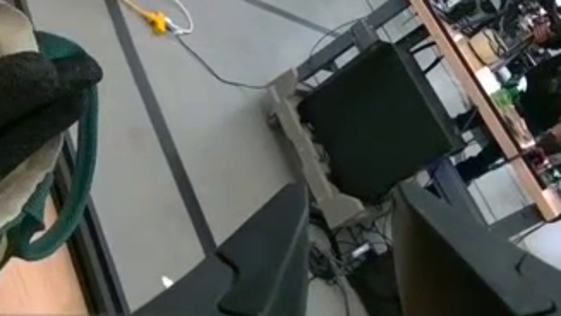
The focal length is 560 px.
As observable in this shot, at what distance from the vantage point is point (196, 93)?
2270mm

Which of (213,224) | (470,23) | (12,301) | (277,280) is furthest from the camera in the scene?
(470,23)

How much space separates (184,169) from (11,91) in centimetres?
178.1

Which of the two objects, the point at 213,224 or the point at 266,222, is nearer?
the point at 266,222

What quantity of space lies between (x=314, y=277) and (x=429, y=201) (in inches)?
87.50

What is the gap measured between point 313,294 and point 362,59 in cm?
101.1

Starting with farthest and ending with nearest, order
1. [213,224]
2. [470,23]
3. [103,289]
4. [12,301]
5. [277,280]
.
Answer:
1. [470,23]
2. [213,224]
3. [103,289]
4. [12,301]
5. [277,280]

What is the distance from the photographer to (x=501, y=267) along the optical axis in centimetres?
7.0

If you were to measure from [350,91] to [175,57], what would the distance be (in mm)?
772

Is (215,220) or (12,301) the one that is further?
(215,220)

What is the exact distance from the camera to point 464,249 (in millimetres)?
75

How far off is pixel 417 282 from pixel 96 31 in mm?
2062

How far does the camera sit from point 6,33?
290mm

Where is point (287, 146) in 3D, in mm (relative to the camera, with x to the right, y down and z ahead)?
(34, -57, 2625)

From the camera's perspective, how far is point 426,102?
7.433 feet

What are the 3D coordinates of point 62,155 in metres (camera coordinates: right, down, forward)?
(-0.173, -0.003, 0.443)

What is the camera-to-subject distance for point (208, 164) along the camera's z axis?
209.5cm

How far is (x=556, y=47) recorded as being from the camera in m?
2.92

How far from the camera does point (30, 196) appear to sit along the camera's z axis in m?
0.25

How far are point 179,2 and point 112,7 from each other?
1.513ft

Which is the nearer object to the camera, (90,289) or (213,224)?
(90,289)

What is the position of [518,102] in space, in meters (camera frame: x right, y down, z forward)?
(1.217, -0.286, 2.771)

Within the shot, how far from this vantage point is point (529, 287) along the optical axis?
0.07 metres
